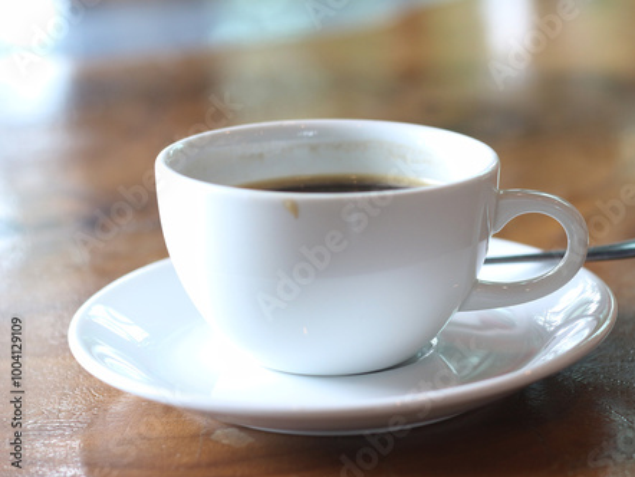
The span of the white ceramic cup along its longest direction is 11.0 centimetres.
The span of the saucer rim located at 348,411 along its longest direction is 12.4 centimetres.
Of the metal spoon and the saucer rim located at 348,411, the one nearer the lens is the saucer rim.
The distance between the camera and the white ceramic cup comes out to 34.5 centimetres.
